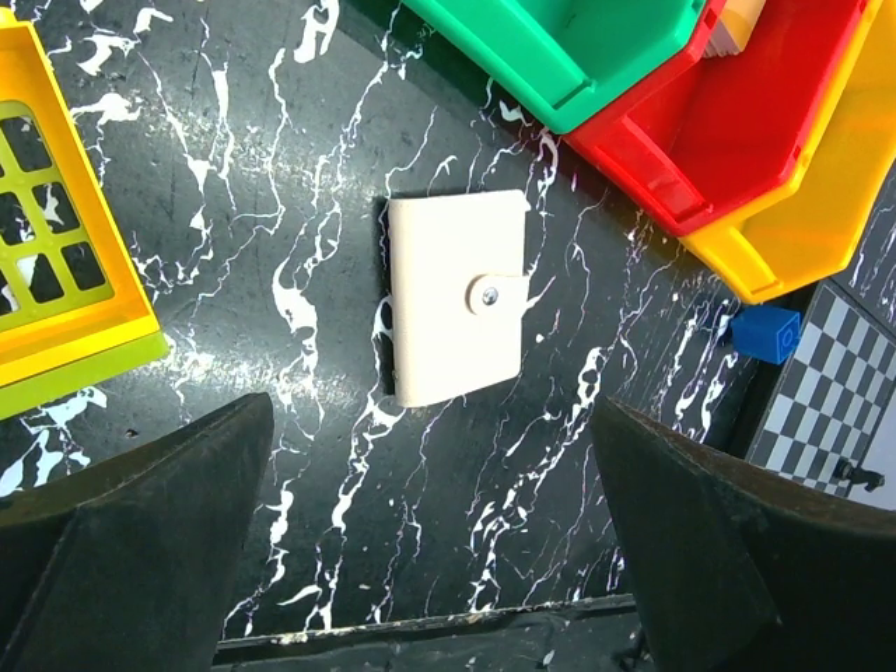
From the end effector fingertips to the yellow bin at (70,336) it is 13 cm.
